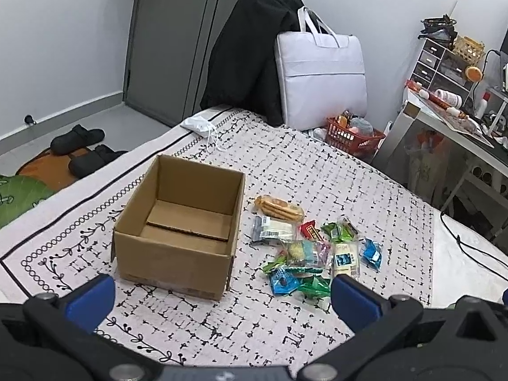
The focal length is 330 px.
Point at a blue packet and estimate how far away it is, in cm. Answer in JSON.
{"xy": [283, 281], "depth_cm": 48.5}
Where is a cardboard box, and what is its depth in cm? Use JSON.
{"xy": [164, 247], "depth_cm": 39.7}
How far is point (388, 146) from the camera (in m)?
0.905
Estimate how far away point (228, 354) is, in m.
0.388
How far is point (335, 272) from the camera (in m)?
0.510
